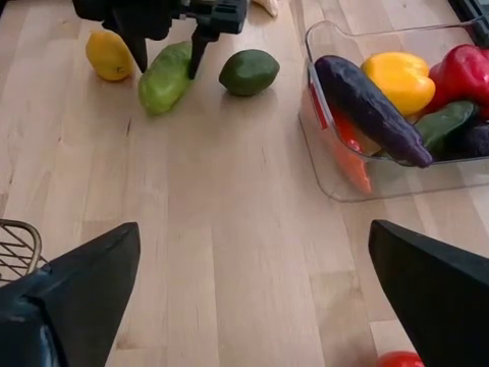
1. Would turning the camera left swing it toward or away from the yellow fruit @ <109, 53>?
toward
2. Which way would a fan aimed from the yellow fruit @ <109, 53> at the dark green fruit @ <249, 71> push the air, left or right as seen by the camera?
right
